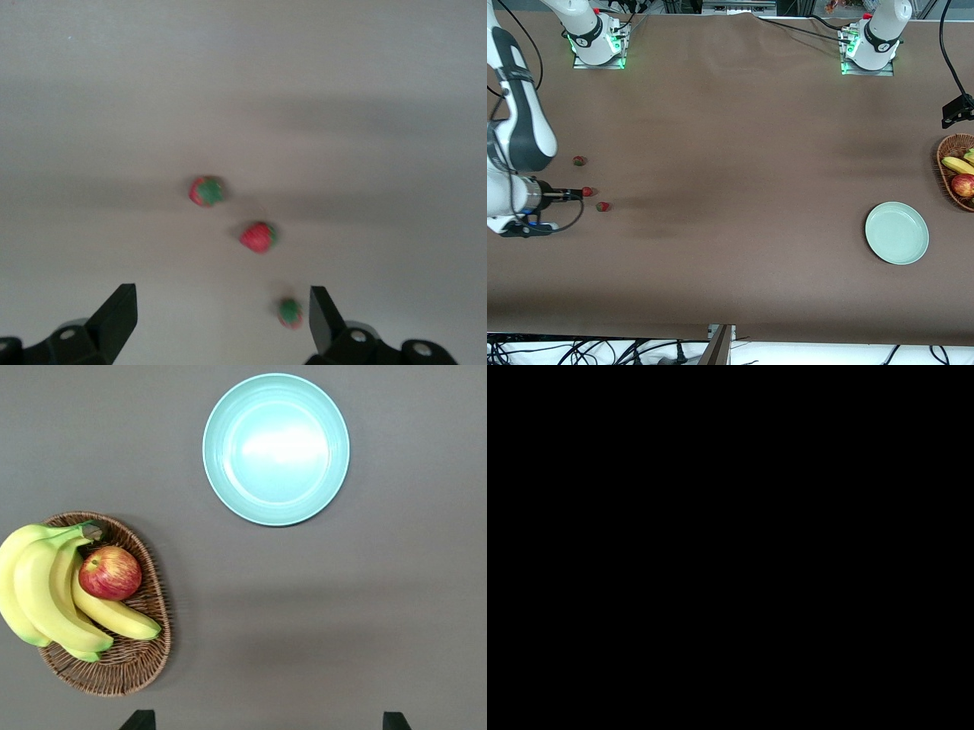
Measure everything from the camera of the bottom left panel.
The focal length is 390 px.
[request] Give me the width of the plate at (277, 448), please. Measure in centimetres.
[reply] 19.8cm.
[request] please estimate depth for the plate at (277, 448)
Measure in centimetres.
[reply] 52.8cm.
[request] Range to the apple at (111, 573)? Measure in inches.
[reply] 20.2in.
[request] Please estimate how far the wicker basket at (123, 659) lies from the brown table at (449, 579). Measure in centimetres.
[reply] 50.6cm.
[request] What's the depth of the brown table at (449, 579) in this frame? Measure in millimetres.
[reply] 561mm.
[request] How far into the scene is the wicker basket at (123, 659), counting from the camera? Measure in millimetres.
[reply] 584mm.
